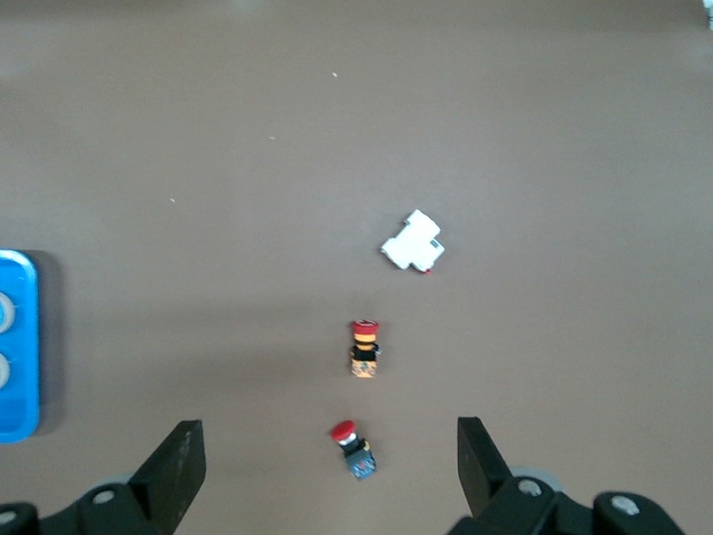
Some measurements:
From where the picture was taken, point column 496, row 52 is about 62.9 cm away.
The straight-line distance between point column 46, row 229 and point column 582, row 225 is 78.0 cm.
From the viewpoint of this photo, point column 231, row 190 is 61.6 cm away.
In camera coordinates, point column 618, row 502 has a depth of 9.6 cm.
The distance from the camera to point column 582, row 225 comes out to 64.9 cm.
